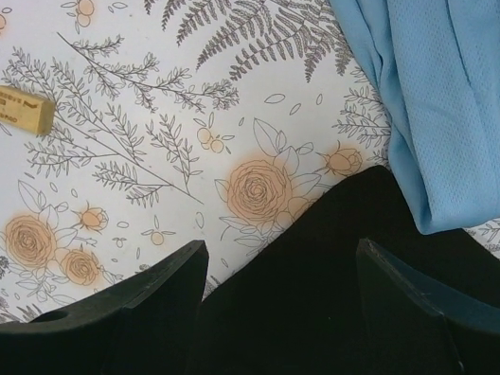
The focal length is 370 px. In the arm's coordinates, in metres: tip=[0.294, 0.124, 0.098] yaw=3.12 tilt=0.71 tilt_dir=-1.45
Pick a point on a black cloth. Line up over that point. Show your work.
Black cloth: pixel (282, 349)
Spot straight below the gripper: (300, 207)
Error right in the image: about -0.010 m
Error up in the image: about -0.090 m
Image right, in the arm's axes = (cos(yaw), sin(yaw)) = (cos(3.12), sin(3.12)) = (-1.000, 0.022)
Image up, in the arm's axes = (-sin(yaw), cos(yaw)) = (-0.022, -1.000)
Move = error right * image right + error up * image up = -0.010 * (-1.000, 0.022) + (-0.090) * (-0.022, -1.000) = (0.012, 0.090) m
Goal = tip + move = (0.294, 0.124) + (0.012, 0.090) = (0.306, 0.214) m
Distance to move = sqrt(0.012^2 + 0.090^2) = 0.091 m
Lined up before the move (within 0.02 m)? 0.091 >= 0.02, so no
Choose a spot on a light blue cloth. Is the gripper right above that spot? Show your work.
Light blue cloth: pixel (472, 54)
Spot straight below the gripper: (300, 207)
Error right in the image: about 0.083 m
Error up in the image: about 0.082 m
Image right, in the arm's axes = (cos(yaw), sin(yaw)) = (cos(3.12), sin(3.12)) = (-1.000, 0.022)
Image up, in the arm's axes = (-sin(yaw), cos(yaw)) = (-0.022, -1.000)
Move = error right * image right + error up * image up = 0.083 * (-1.000, 0.022) + 0.082 * (-0.022, -1.000) = (-0.085, -0.080) m
Goal = tip + move = (0.294, 0.124) + (-0.085, -0.080) = (0.209, 0.044) m
Distance to move = sqrt((-0.085)^2 + (-0.080)^2) = 0.117 m
Lined up (within 0.02 m)? 0.117 >= 0.02, so no
